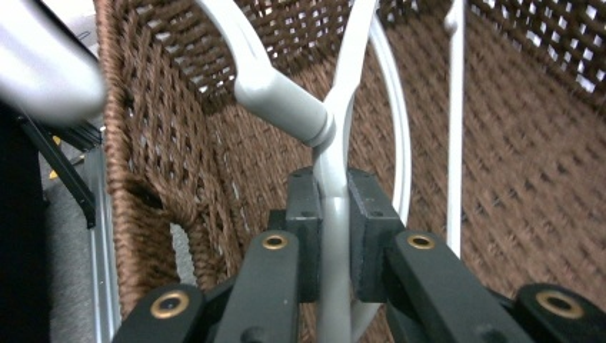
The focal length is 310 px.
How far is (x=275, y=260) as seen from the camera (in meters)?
0.063

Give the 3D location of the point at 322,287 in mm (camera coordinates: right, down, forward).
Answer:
(5, 31, 83)

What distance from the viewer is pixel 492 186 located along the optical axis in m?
0.193

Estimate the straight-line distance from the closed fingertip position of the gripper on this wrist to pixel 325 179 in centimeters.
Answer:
1.9

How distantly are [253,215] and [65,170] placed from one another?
1039 millimetres

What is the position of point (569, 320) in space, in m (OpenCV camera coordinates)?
(0.043, 0.024, 0.050)

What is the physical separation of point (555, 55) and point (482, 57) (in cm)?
4.4

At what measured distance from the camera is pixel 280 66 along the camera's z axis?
26.5 centimetres

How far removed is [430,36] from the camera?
251 mm

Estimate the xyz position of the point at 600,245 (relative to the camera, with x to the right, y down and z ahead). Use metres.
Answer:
(0.163, 0.040, 0.169)

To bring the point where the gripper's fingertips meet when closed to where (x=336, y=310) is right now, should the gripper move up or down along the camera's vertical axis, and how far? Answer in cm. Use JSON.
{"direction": "down", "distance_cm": 2.9}

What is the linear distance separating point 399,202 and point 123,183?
12.3 centimetres

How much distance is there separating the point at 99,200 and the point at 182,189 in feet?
3.437

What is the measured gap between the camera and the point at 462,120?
215 millimetres

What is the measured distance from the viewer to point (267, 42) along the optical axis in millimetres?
243

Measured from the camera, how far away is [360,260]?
3.08 inches

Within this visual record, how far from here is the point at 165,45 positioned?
0.217 meters

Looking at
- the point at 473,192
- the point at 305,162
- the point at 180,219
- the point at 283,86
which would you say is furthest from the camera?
the point at 305,162

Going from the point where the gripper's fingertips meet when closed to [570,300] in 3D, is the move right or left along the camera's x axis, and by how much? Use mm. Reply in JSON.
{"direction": "right", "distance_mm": 38}

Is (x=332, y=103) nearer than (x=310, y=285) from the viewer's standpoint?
No

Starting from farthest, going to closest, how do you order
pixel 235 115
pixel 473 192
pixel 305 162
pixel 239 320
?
pixel 235 115, pixel 305 162, pixel 473 192, pixel 239 320

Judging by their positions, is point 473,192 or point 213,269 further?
point 473,192

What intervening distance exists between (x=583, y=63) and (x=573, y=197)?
0.283ft

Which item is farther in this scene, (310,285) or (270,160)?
(270,160)

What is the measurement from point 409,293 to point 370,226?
0.063 ft

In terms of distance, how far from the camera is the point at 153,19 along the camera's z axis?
0.202 metres

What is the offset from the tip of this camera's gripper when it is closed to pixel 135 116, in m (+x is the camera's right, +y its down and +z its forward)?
(-0.089, -0.034, 0.033)
